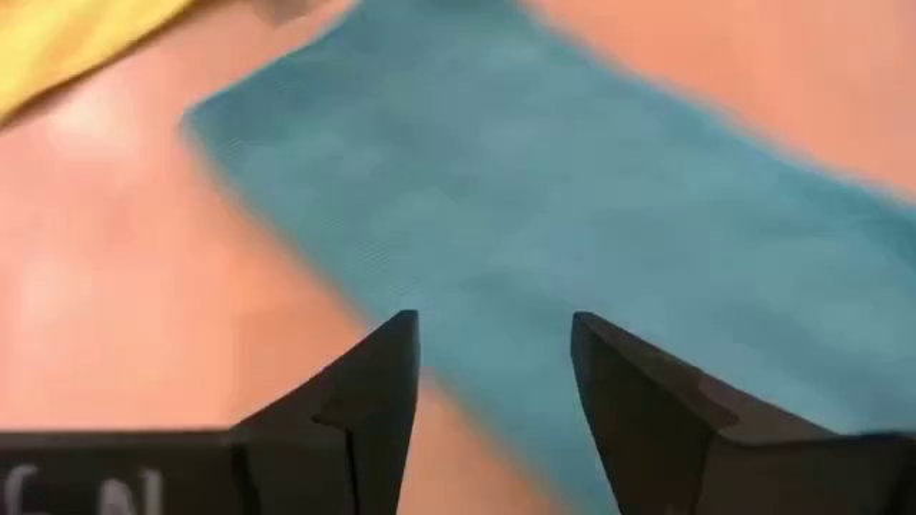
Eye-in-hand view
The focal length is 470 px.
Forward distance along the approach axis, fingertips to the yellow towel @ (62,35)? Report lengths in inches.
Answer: 6.1 inches.
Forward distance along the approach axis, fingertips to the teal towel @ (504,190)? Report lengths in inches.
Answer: 3.0 inches.
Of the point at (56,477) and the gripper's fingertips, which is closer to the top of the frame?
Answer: The gripper's fingertips.
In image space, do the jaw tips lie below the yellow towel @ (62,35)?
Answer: Yes.
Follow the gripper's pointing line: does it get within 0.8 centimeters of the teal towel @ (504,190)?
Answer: No.
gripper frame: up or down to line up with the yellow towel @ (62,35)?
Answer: Up.
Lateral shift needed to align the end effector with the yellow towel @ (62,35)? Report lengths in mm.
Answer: 207 millimeters to the left.
